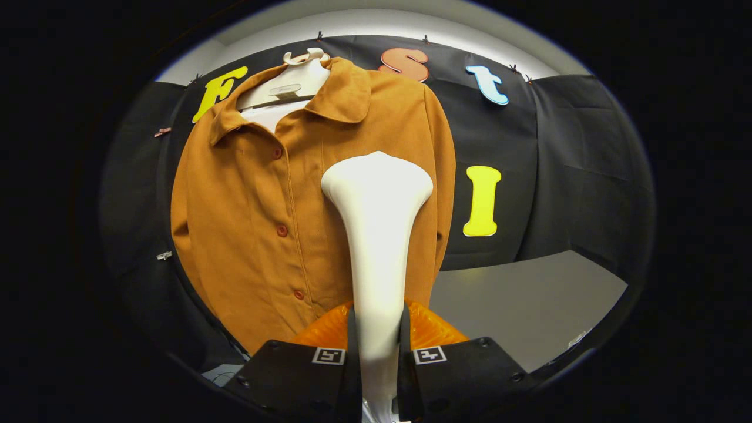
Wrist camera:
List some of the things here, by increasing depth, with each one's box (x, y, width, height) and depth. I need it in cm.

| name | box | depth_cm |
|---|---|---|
| brown button-up shirt | [171, 57, 284, 297] | 19.3 |
| yellow letter I | [463, 166, 38, 71] | 63.7 |

